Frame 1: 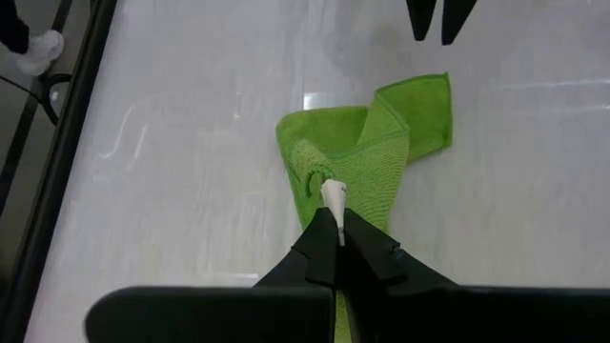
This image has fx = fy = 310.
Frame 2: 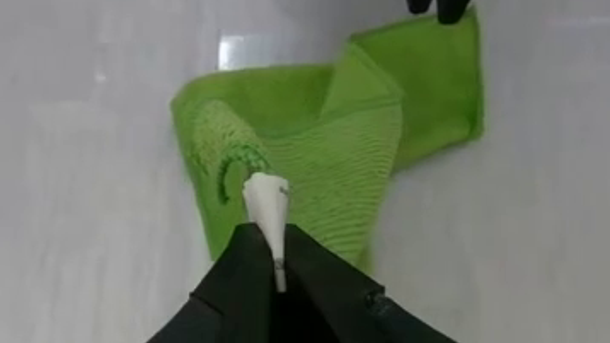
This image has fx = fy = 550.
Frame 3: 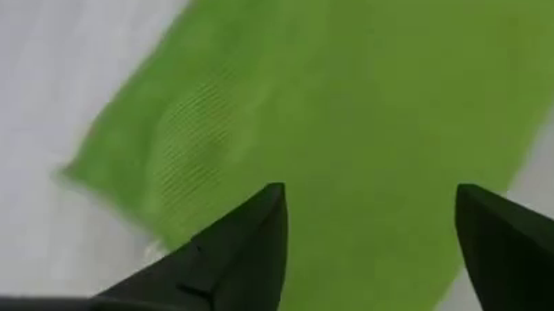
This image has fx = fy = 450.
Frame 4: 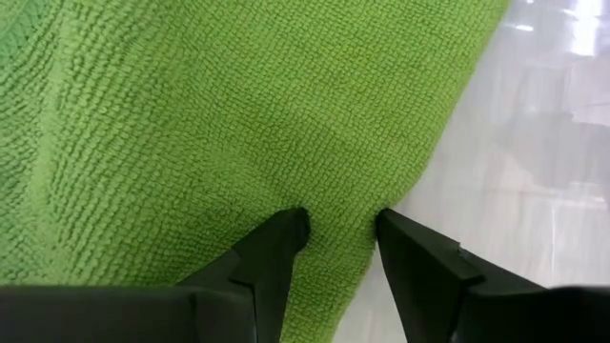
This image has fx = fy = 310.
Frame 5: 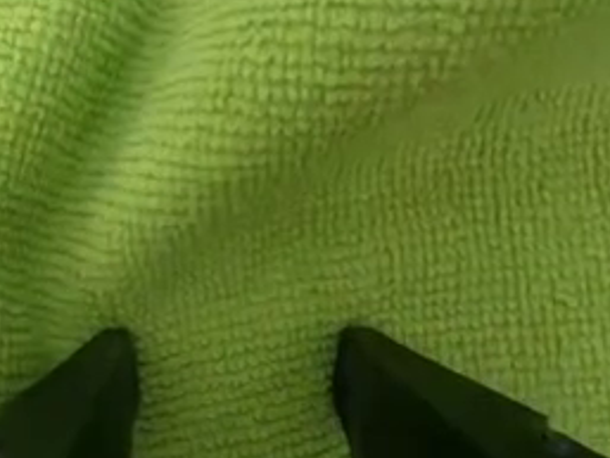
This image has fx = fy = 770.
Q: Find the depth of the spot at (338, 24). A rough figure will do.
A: roughly 0.10 metres
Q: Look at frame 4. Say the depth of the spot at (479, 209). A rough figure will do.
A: roughly 0.11 metres
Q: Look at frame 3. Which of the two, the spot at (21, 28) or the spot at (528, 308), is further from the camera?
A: the spot at (21, 28)
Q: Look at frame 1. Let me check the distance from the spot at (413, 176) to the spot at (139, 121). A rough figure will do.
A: roughly 0.38 metres
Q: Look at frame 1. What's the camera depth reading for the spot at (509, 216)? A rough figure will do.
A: roughly 0.32 metres
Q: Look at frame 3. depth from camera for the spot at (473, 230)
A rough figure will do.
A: roughly 0.09 metres
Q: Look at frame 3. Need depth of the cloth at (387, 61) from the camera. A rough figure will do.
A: roughly 0.17 metres
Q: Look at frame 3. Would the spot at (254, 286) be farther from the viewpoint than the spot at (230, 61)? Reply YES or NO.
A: NO
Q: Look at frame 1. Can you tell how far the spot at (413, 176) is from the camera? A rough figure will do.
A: roughly 0.34 metres
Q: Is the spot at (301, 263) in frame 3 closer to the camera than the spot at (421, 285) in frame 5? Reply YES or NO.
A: NO
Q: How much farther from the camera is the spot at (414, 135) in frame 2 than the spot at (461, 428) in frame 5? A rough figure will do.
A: 0.28 metres
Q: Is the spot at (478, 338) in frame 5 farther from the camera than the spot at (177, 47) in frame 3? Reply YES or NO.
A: NO
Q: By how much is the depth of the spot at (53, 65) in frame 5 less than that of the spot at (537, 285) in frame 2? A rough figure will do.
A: 0.23 metres
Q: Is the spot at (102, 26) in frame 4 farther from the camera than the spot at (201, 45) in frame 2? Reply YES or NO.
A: NO
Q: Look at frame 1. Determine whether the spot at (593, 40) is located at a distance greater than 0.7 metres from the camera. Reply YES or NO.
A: NO
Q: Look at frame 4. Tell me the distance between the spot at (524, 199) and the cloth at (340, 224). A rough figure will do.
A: roughly 0.07 metres
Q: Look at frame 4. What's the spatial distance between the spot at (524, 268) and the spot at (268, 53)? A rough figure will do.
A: roughly 0.12 metres
